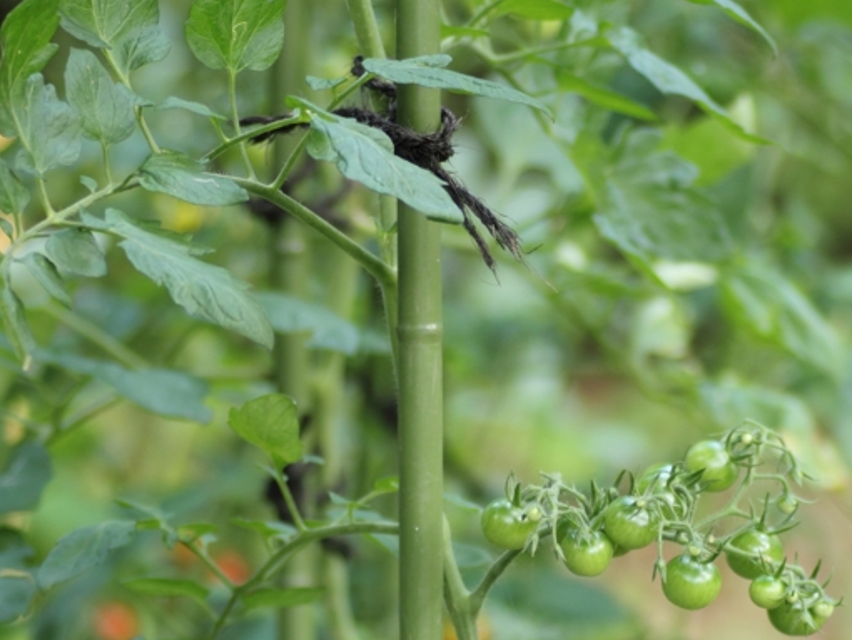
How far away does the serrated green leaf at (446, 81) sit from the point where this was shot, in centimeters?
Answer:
69.0 centimeters
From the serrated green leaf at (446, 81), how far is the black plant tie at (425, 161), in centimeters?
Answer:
6.8 centimeters
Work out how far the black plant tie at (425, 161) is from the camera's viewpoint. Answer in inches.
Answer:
29.7 inches
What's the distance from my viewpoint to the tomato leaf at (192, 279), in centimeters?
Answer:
69.9 centimeters
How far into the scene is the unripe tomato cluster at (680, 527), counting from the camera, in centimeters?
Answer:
71.9 centimeters
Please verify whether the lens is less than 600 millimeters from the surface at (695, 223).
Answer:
no
